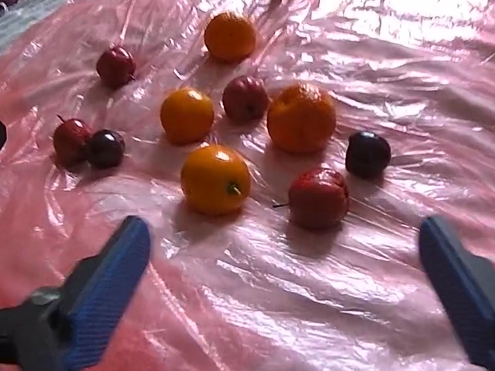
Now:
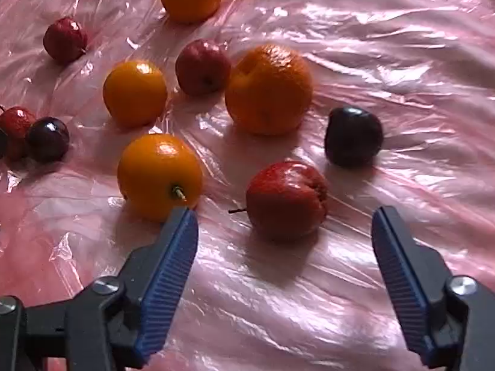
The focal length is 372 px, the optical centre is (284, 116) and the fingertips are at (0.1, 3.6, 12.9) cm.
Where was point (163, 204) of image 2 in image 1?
[221, 199]
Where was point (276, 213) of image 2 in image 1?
[312, 205]
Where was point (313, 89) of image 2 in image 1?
[336, 119]
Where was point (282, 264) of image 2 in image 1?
[315, 244]
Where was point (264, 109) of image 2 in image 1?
[302, 131]
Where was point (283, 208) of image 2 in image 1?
[318, 201]
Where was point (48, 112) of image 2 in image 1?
[102, 125]
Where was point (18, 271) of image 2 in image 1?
[86, 251]
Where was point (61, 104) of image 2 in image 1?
[114, 120]
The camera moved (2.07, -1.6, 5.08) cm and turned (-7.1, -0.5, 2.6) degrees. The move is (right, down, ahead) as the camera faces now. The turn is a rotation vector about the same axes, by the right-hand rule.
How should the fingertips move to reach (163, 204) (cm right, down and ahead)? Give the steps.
Same point in image 1: (221, 199)
Lens distortion: too large to triangulate
Depth ≈ 14.8 cm
Right of the camera ≈ -5.1 cm
Down from the camera ≈ 3.7 cm
Offset = (right, down, depth) - fingertips = (-5.1, 3.7, 14.8) - (0.1, 3.6, 12.9) = (-5.2, 0.1, 1.9) cm
If I closed now, would that point be between the fingertips? no
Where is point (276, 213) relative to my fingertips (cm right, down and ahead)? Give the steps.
Same point in image 1: (312, 205)
Lens distortion: small
Without the rotation = (312, 205) rotated by (7.1, 0.5, -2.6) degrees = (318, 156)
Shift in y = 156 - 213 = -57 px
Pixels from centre = 156 - 116 = 40 px
Depth = (focal length × move down - pixels from centre × move ahead) / shift = (372 × (-1.6) - 40 × 5.08) / (-57) = (-595.2 - 203.2) / (-57) = -798.4 / (-57) = 14.0 cm
Right of the camera = (x - centre x) × depth / focal length = (276 - 284) × 14.0 / 372 = -0.3 cm
Down from the camera = (y - centre y) × depth / focal length = (213 - 116) × 14.0 / 372 = 3.7 cm
Offset = (right, down, depth) - fingertips = (-0.3, 3.7, 14.0) - (0.1, 3.6, 12.9) = (-0.4, 0.1, 1.1) cm
If I closed now, would that point be between the fingertips? maybe
